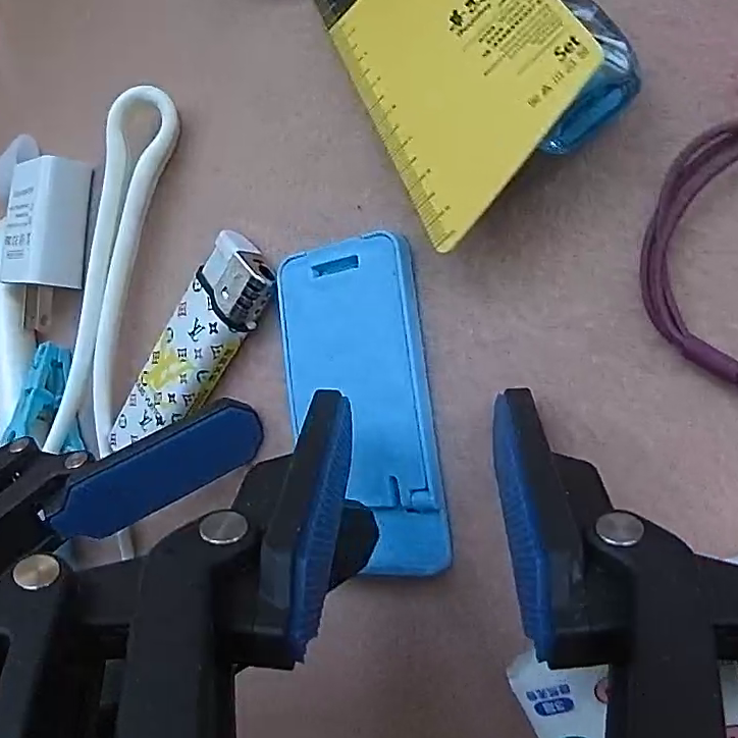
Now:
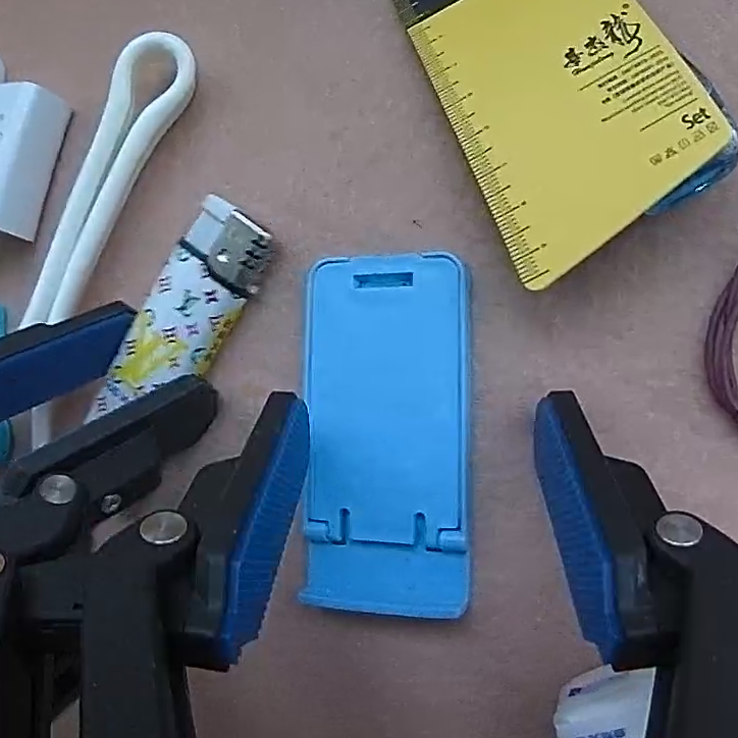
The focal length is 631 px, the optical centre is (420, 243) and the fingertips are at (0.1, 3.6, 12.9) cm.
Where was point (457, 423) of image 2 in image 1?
[415, 390]
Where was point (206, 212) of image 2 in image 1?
[216, 251]
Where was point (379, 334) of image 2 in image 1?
[338, 317]
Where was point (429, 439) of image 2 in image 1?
[393, 408]
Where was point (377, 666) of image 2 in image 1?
[367, 622]
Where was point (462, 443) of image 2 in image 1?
[422, 410]
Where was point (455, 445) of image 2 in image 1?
[415, 412]
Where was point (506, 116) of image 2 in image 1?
[408, 91]
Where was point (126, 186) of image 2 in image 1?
[137, 228]
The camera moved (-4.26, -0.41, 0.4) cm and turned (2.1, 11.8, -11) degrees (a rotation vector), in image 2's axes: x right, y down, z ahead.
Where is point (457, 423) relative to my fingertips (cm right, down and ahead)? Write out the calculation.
Match in image 1: (415, 390)
Lens distortion: small
With the camera's turn undone = (415, 390) rotated by (-2.1, -11.8, 11) degrees = (251, 402)
Disparity in x = 251 - 457 = -206 px
Pixels from centre = 251 - 420 = -169 px
Depth = (focal length × move right - pixels from centre × move ahead) / disparity = (631 × (-4.26) - (-169) × 0.4) / (-206) = (-2688.06 - (-67.6)) / (-206) = -2620.46 / (-206) = 12.7 cm
Right of the camera = (x - centre x) × depth / focal length = (457 - 420) × 12.7 / 631 = 0.7 cm
Down from the camera = (y - centre y) × depth / focal length = (423 - 243) × 12.7 / 631 = 3.6 cm
From the fingertips = (right, down, depth) - fingertips = (0.7, 3.6, 12.7) - (0.1, 3.6, 12.9) = (0.6, 0.0, -0.2) cm
Is that point where the fingertips would close? yes
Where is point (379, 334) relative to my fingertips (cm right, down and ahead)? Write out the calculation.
Match in image 1: (338, 317)
Lens distortion: small
With the camera's turn undone = (338, 317) rotated by (-2.1, -11.8, 11) degrees = (184, 314)
Disparity in x = 184 - 379 = -195 px
Pixels from centre = 184 - 420 = -236 px
Depth = (focal length × move right - pixels from centre × move ahead) / disparity = (631 × (-4.26) - (-236) × 0.4) / (-195) = (-2688.06 - (-94.4)) / (-195) = -2593.66 / (-195) = 13.3 cm
Right of the camera = (x - centre x) × depth / focal length = (379 - 420) × 13.3 / 631 = -0.9 cm
Down from the camera = (y - centre y) × depth / focal length = (334 - 243) × 13.3 / 631 = 1.9 cm
From the fingertips = (right, down, depth) - fingertips = (-0.9, 1.9, 13.3) - (0.1, 3.6, 12.9) = (-1.0, -1.7, 0.4) cm
Is that point where the fingertips would close? maybe
